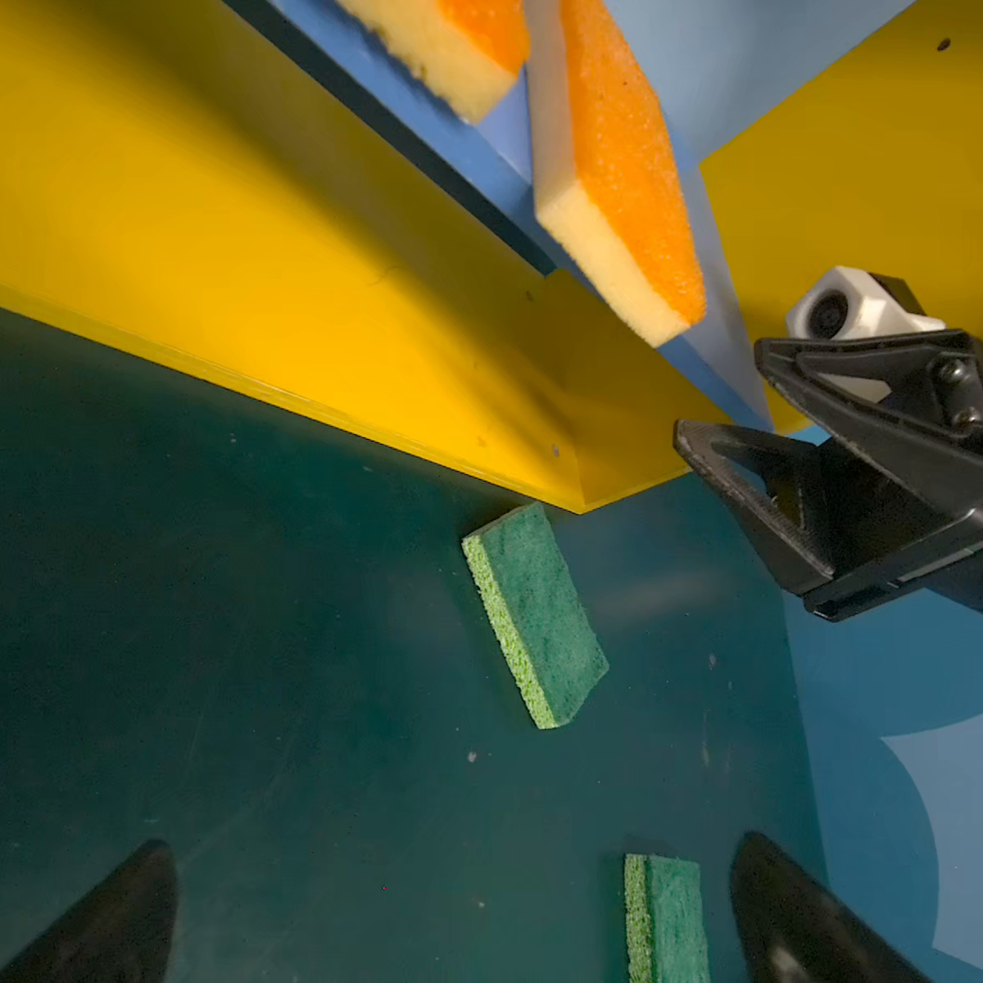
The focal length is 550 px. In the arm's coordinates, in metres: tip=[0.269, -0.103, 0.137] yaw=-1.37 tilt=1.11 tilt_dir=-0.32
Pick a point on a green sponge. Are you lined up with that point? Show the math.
Green sponge: pixel (555, 657)
Going straight down, the gripper lands at: (161, 842)
Gap right in the image ≈ 0.194 m
Gap up in the image ≈ 0.083 m
Image right, in the arm's axes = (cos(yaw), sin(yaw)) = (cos(-1.37), sin(-1.37)) = (0.199, -0.980)
Image up, in the arm's axes = (-sin(yaw), cos(yaw)) = (0.980, 0.199)
Move = gap right * image right + gap up * image up = 0.194 * (0.199, -0.980) + 0.083 * (0.980, 0.199) = (0.120, -0.174) m
Target = tip + move = (0.269, -0.103) + (0.120, -0.174) = (0.389, -0.277) m
Length of the move = sqrt(0.120^2 + (-0.174)^2) = 0.211 m
Lined up (within 0.02 m)? 0.211 >= 0.02, so no
